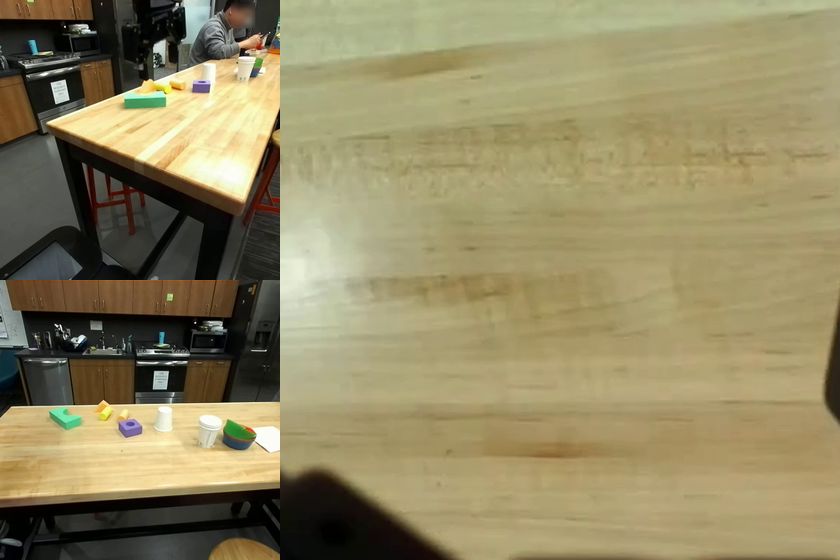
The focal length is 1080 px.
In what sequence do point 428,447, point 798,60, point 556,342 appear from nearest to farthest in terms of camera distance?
1. point 798,60
2. point 556,342
3. point 428,447

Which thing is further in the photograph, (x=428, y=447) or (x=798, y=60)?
(x=428, y=447)

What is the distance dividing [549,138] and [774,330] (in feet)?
0.316

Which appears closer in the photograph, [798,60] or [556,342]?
[798,60]

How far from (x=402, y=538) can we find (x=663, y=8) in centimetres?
24.9

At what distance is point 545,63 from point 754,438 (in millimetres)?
150

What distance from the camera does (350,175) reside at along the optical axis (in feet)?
1.136

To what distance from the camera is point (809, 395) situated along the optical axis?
377mm

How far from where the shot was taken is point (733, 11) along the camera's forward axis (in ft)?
1.031

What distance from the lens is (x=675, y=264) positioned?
356 mm

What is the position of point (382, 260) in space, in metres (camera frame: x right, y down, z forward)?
(-0.060, -0.006, 0.362)

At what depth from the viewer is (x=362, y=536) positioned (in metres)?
0.089

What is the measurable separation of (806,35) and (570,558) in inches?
8.37

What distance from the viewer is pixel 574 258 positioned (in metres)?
0.357

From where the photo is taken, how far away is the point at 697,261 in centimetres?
35.5

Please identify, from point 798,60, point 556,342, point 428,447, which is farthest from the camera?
point 428,447

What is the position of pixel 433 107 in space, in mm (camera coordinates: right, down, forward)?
(-39, -54, 333)

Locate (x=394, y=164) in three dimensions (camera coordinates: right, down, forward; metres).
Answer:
(-0.053, -0.037, 0.344)

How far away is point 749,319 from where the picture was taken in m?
0.364

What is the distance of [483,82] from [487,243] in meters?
0.056

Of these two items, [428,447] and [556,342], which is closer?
[556,342]

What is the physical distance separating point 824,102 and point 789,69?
0.046 feet

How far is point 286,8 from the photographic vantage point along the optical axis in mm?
319
